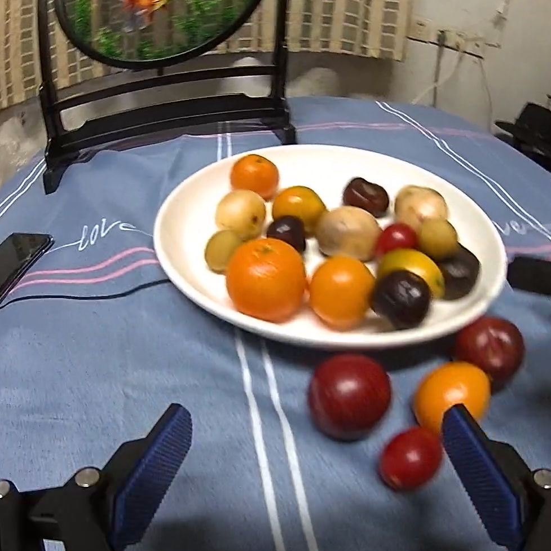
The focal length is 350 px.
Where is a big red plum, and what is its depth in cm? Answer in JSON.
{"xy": [348, 397], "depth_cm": 13.6}
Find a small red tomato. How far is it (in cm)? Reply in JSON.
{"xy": [410, 456], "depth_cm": 12.8}
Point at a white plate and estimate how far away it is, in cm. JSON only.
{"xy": [180, 247], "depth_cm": 22.1}
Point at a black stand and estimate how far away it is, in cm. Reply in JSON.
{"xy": [163, 111], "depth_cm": 39.6}
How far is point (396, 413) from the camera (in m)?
0.17
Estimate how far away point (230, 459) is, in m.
0.14
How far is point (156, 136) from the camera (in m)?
0.44
